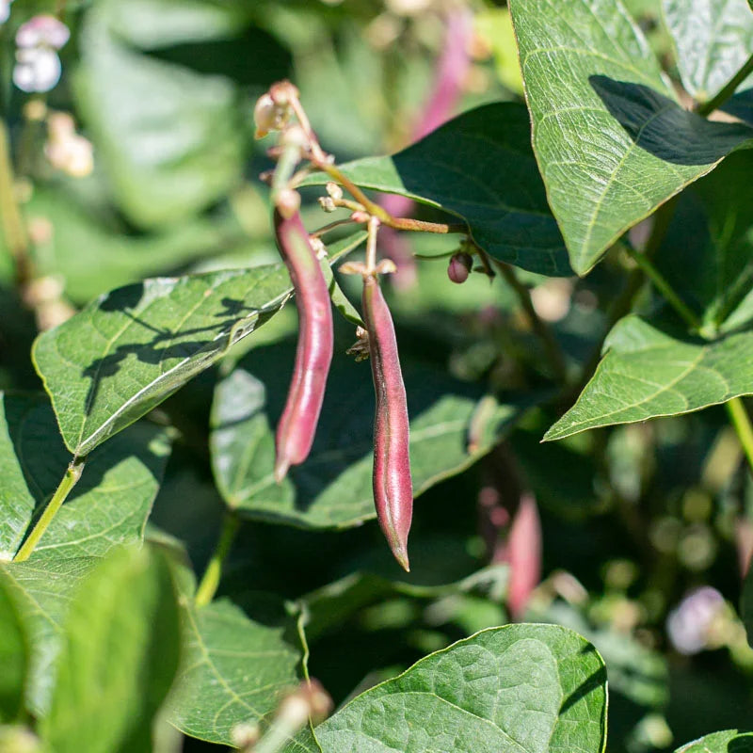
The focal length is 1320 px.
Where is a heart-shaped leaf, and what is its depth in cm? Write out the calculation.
Position in the image: (151, 344)
Opposite edges: (52, 400), (360, 233)
Span in the image = √((360 - 52)² + (400 - 233)²) = 350 px
Actual span ≈ 12.9 cm
Depth = focal length × actual span / span in the image = 1320 × 12.9 / 350 = 48.7 cm
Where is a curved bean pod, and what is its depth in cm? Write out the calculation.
Position in the image: (388, 424)
Opposite edges: (371, 275), (405, 568)
Span in the image = √((405 - 371)² + (568 - 275)²) = 295 px
Actual span ≈ 9.6 cm
Depth = focal length × actual span / span in the image = 1320 × 9.6 / 295 = 43.0 cm
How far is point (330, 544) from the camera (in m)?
0.654
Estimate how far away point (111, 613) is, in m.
0.333
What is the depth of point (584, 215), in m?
0.404
